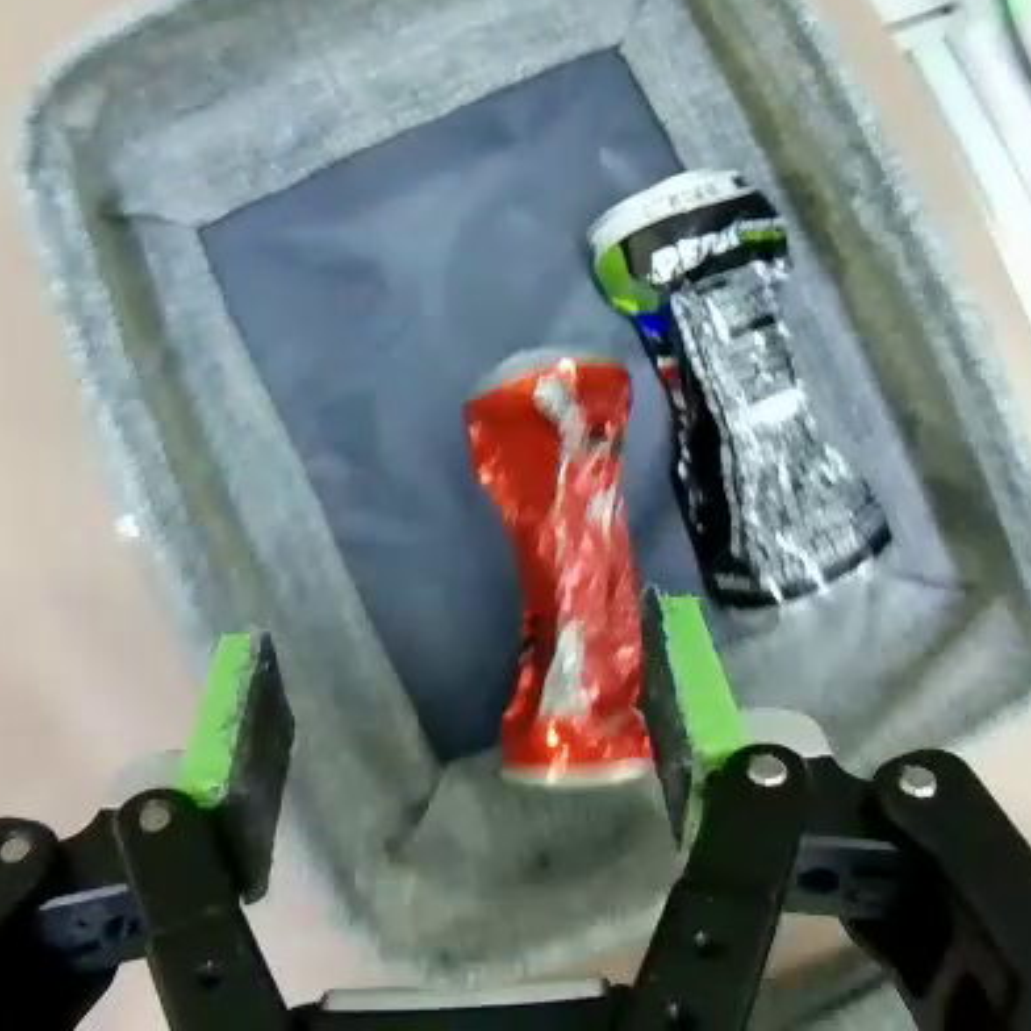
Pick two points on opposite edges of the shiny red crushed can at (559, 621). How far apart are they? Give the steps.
Physical span ≈ 12.1 cm
Edge pixels: (545, 355), (569, 785)
Apparent span = sqrt((569 - 545)^2 + (785 - 355)^2) = 431 px
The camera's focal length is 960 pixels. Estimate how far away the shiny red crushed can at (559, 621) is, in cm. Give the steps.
Depth = focal length * physical span / apparent span = 960 * 12.1 / 431 = 27.0 cm
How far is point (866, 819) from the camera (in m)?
0.10
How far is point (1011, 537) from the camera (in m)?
0.23
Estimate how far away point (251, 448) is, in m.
0.31
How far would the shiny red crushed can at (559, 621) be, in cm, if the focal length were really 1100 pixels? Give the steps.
Depth = focal length * physical span / apparent span = 1100 * 12.1 / 431 = 30.9 cm
